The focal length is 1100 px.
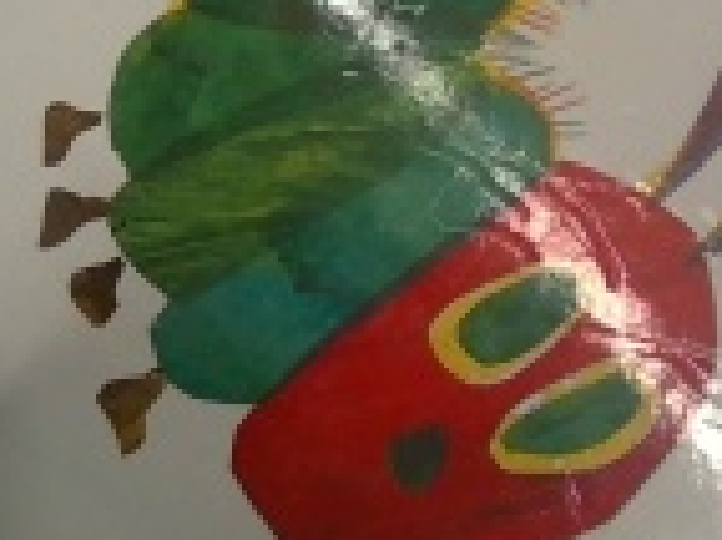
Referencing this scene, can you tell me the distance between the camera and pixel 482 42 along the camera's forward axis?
0.345ft

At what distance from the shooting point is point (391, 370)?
9.5cm

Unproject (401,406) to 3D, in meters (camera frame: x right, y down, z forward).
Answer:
(0.003, 0.011, 0.094)

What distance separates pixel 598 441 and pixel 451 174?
27 millimetres

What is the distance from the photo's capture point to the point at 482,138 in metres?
0.101

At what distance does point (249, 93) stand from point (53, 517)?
43mm

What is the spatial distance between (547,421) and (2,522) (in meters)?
0.047

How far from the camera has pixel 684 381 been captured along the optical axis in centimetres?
9.0

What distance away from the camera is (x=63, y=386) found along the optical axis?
101 mm

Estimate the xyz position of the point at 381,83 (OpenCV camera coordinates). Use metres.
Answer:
(0.002, -0.018, 0.105)

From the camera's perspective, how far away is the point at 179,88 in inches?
4.38

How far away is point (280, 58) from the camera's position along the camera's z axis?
0.110 metres

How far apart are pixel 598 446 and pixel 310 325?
0.026 metres

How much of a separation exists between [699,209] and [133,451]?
53 millimetres

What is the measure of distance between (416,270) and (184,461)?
0.084 feet

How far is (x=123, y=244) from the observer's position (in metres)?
0.104

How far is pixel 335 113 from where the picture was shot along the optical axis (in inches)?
4.12

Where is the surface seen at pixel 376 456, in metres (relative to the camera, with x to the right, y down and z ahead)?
(0.001, 0.015, 0.093)
